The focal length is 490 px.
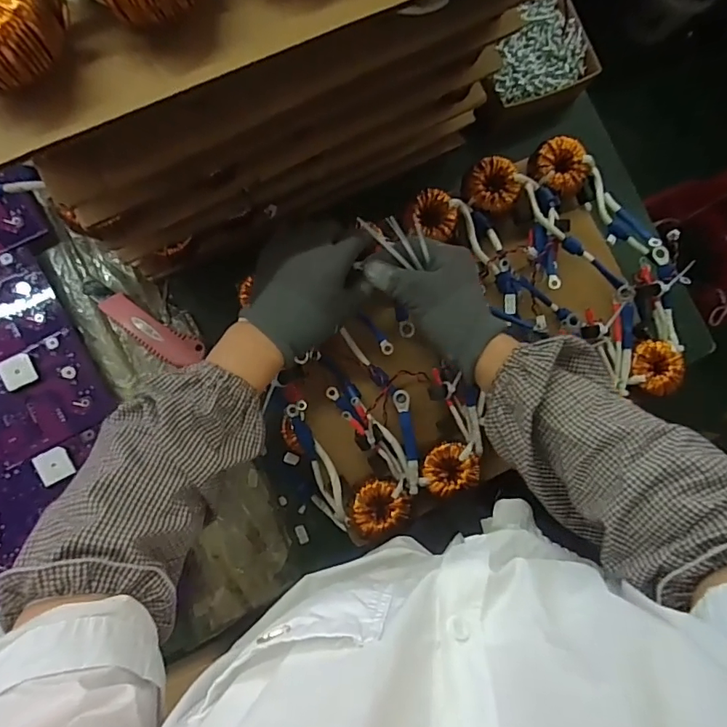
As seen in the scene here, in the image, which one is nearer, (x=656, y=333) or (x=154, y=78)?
(x=154, y=78)

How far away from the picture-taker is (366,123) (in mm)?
451

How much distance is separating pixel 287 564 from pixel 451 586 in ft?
1.12

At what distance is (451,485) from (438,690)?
279 mm

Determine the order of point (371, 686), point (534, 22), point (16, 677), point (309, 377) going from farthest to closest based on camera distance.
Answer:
point (534, 22) > point (309, 377) > point (16, 677) > point (371, 686)

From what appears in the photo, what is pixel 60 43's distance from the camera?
257mm

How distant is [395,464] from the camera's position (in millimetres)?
485

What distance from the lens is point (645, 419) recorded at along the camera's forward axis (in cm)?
33.3

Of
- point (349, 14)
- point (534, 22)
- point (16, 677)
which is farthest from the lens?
point (534, 22)

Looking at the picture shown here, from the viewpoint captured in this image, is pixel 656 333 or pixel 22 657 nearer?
pixel 22 657

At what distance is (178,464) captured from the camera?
1.137ft

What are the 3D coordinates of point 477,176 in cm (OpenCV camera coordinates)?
(12.1, -19.9, 52.5)

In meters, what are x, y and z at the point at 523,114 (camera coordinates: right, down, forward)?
(0.194, -0.301, 0.597)

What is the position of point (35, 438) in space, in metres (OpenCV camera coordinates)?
(-0.333, 0.076, 0.501)

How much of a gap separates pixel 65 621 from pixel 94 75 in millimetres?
300

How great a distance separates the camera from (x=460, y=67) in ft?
1.46

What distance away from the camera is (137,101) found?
27.5 centimetres

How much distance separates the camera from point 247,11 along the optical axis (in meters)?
0.28

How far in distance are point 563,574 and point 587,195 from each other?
433mm

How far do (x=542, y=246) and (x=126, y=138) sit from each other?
0.40 meters

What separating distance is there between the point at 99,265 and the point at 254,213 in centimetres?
19.8

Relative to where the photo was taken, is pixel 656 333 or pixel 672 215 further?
pixel 672 215

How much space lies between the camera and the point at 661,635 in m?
0.22
